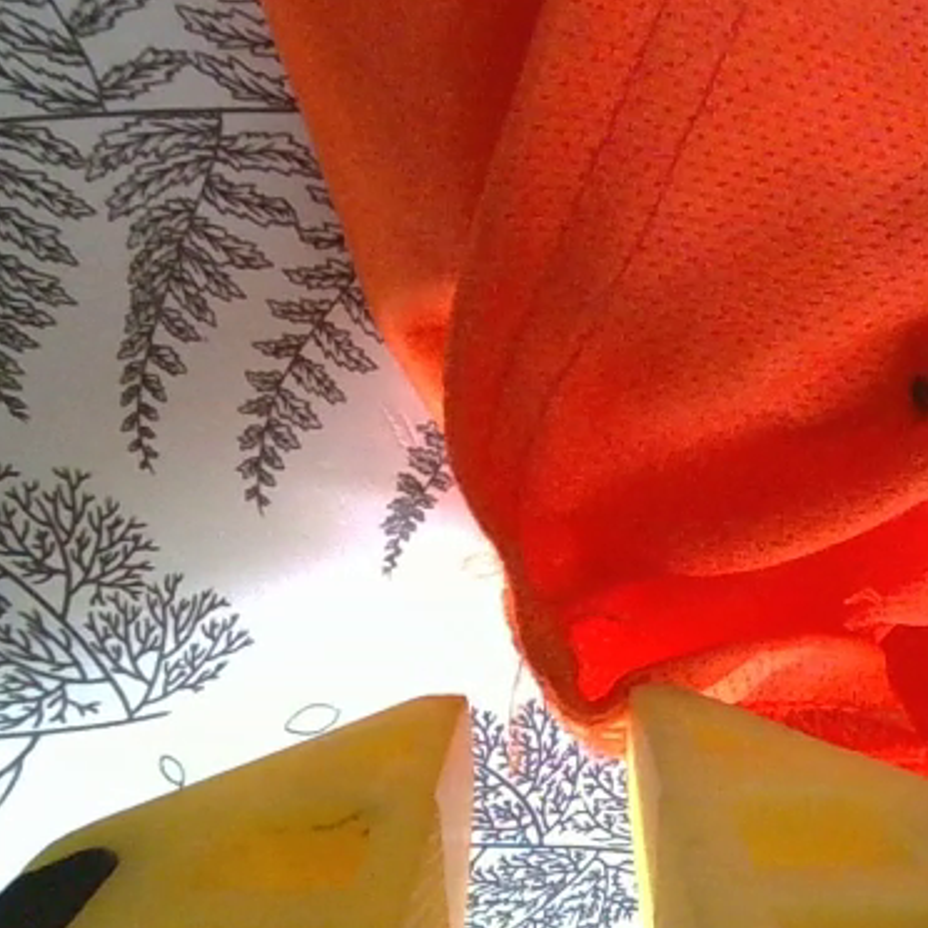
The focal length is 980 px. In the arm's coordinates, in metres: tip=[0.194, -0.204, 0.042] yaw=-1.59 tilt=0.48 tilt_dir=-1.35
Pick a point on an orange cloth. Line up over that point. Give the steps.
Orange cloth: pixel (819, 158)
Going straight down, the gripper lands at: (442, 596)
Offset right in the picture ≈ 0.025 m
Offset up in the picture ≈ 0.054 m
Picture right, in the arm's axes = (cos(yaw), sin(yaw)) = (cos(-1.59), sin(-1.59)) = (-0.019, -1.000)
Picture up, in the arm's axes = (-sin(yaw), cos(yaw)) = (1.000, -0.019)
Move = offset right × picture right + offset up × picture up = 0.025 × (-0.019, -1.000) + 0.054 × (1.000, -0.019) = (0.054, -0.026) m
New position = tip + move = (0.194, -0.204) + (0.054, -0.026) = (0.248, -0.230) m
Length of the move = √(0.054² + (-0.026)²) = 0.060 m
Already lined up (within 0.02 m)? 0.060 ≥ 0.02, so no
